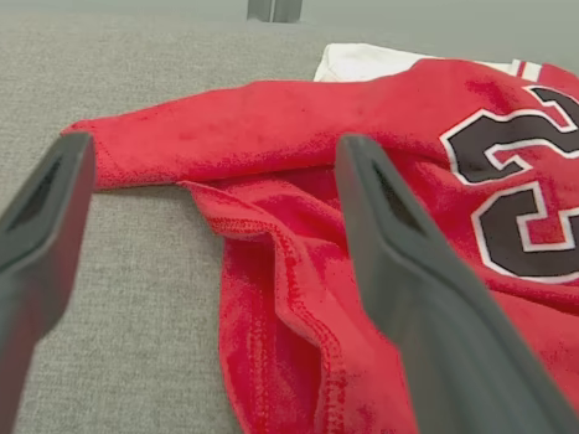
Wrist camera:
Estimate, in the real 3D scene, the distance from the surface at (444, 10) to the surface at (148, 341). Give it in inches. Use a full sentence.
The actual distance between the surface at (444, 10) and the surface at (148, 341) is close to 29.9 inches.

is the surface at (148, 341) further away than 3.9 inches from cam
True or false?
true

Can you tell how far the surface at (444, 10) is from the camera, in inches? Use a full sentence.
The estimated depth of the surface at (444, 10) from the camera is 33.6 inches.

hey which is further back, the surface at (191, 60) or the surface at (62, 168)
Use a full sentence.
Looking at the surface at (191, 60) and the surface at (62, 168), the one further back is the surface at (191, 60).

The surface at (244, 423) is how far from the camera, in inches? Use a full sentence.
The range from the camera to the surface at (244, 423) is 7.9 inches.

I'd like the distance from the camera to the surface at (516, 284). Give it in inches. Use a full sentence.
The z-distance from the camera to the surface at (516, 284) is 10.2 inches.

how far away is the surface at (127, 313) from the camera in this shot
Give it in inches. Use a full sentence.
The image puts the surface at (127, 313) at a depth of 9.3 inches.

